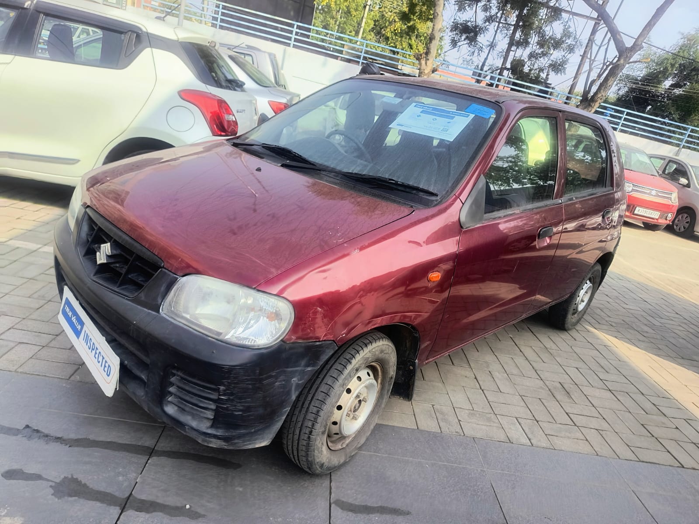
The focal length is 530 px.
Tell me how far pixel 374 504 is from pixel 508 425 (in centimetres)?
122

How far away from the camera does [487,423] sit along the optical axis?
10.6 ft

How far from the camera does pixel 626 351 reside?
4.81 metres

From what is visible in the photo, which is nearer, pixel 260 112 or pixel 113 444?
pixel 113 444

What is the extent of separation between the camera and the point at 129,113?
4656mm

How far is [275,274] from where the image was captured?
1945 mm

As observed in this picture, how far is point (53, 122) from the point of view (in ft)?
15.0

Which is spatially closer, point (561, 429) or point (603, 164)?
point (561, 429)

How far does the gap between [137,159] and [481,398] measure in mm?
2575

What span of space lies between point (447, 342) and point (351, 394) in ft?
2.58

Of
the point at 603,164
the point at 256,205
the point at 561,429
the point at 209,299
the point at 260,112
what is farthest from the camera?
the point at 260,112

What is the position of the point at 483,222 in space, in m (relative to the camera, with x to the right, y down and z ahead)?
(0.70, -0.20, 2.75)

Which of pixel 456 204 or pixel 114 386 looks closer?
pixel 114 386

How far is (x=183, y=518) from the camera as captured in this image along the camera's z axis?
2.09 m

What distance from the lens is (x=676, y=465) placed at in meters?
3.28

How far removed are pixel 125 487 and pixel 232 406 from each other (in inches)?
26.1

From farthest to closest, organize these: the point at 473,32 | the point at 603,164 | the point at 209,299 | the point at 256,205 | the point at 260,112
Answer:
the point at 473,32 > the point at 260,112 > the point at 603,164 > the point at 256,205 > the point at 209,299

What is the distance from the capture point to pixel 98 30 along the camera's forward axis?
187 inches

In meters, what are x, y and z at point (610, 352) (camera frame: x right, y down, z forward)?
(2.34, 0.81, 4.71)

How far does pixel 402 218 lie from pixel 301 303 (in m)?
0.72

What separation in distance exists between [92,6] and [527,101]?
4.00 metres

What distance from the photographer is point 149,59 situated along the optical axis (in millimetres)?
4746

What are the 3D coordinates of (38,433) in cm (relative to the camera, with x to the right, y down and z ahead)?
(-139, 77, 235)
